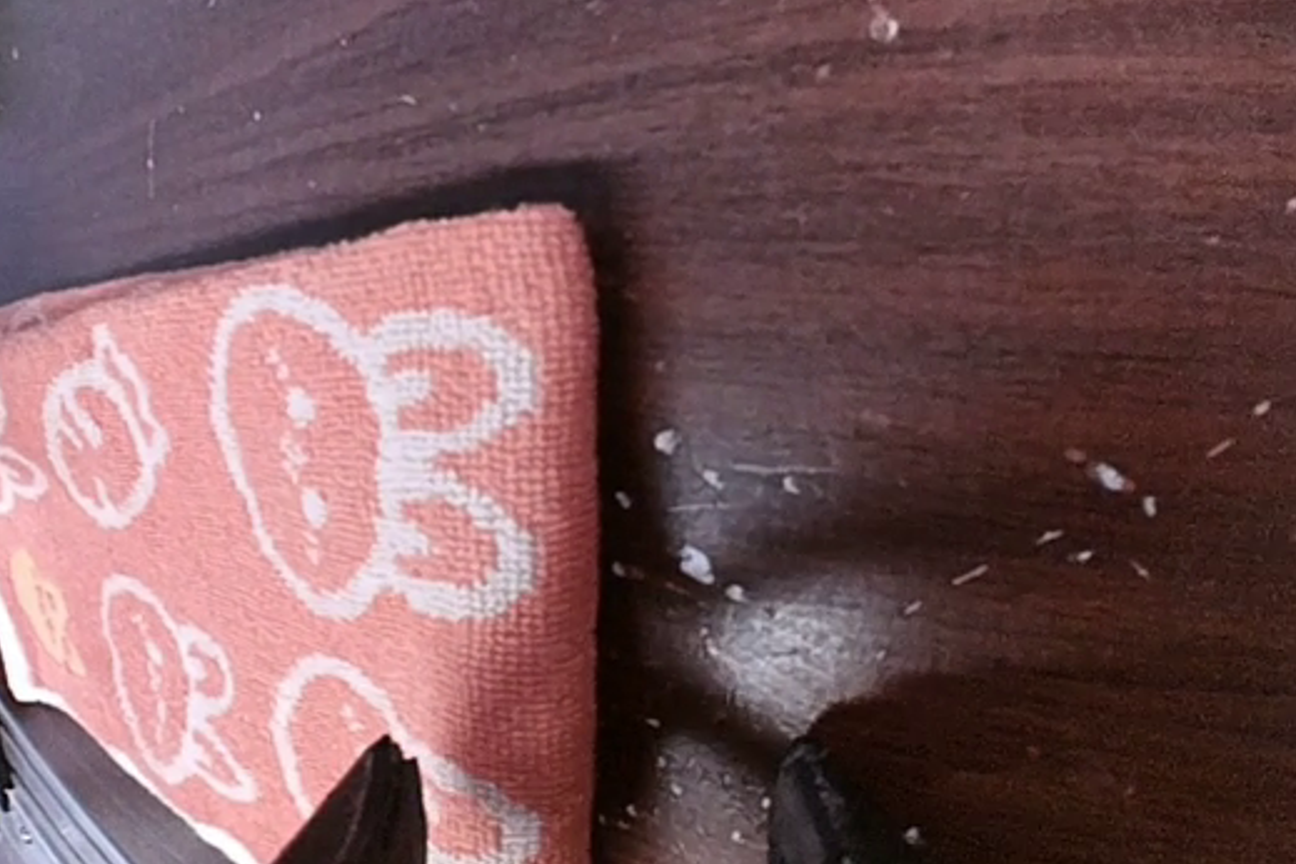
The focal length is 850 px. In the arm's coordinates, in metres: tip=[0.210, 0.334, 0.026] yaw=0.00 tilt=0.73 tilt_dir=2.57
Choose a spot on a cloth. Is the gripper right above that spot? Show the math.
Cloth: at (275, 510)
Where the gripper would land: (662, 732)
Offset right in the image ≈ -0.059 m
Offset up in the image ≈ 0.026 m
Image right, in the arm's axes = (cos(yaw), sin(yaw)) = (cos(0.00), sin(0.00)) = (1.000, 0.000)
Image up, in the arm's axes = (-sin(yaw), cos(yaw)) = (0.000, 1.000)
Move = offset right × image right + offset up × image up = -0.059 × (1.000, 0.000) + 0.026 × (0.000, 1.000) = (-0.059, 0.026) m
New position = tip + move = (0.210, 0.334) + (-0.059, 0.026) = (0.151, 0.360) m
Distance to move = √((-0.059)² + 0.026²) = 0.064 m
Lined up (within 0.02 m)? 0.064 ≥ 0.02, so no
